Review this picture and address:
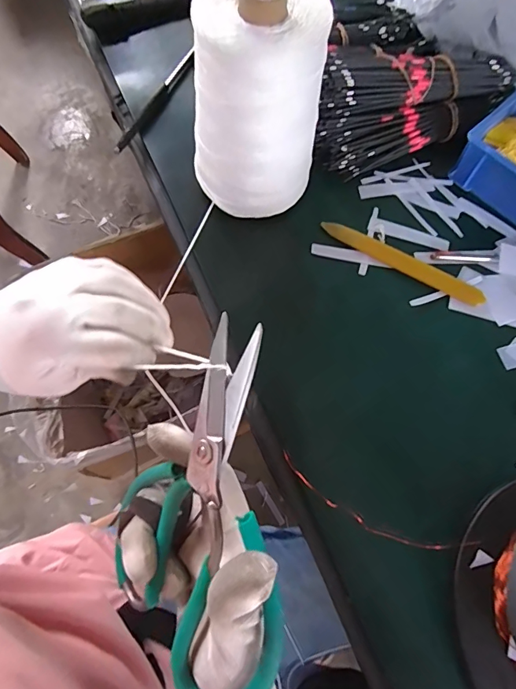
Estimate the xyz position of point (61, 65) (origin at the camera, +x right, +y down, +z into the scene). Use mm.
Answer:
(-735, -1039, 1580)

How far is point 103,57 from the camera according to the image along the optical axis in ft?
1.67

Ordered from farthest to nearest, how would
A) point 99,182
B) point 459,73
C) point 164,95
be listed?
point 99,182 > point 164,95 > point 459,73

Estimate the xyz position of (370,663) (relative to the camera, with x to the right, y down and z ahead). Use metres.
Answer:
(0.080, 0.225, 0.299)

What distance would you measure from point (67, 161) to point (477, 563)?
1600 millimetres

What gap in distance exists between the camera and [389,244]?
0.41 m

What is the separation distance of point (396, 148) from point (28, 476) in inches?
42.67

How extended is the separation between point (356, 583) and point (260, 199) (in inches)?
12.95

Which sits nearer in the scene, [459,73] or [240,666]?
[240,666]

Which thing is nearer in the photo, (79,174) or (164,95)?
(164,95)

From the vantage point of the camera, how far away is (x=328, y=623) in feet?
1.60

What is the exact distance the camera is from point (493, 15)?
1.330 ft

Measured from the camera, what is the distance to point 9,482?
3.469 ft

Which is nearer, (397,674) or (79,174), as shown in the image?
(397,674)

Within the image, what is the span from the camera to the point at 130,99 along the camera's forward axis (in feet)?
1.83

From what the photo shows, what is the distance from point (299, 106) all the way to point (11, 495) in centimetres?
114.1

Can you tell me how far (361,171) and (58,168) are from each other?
54.67 inches

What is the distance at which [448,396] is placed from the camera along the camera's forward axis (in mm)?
365

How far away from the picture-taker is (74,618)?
0.32 metres

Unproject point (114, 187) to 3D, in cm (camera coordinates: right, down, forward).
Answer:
(-47.7, -52.4, 141.2)

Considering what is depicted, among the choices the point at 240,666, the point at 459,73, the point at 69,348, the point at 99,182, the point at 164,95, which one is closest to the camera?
the point at 240,666

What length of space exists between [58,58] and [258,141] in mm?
1703

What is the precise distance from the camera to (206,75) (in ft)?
1.01
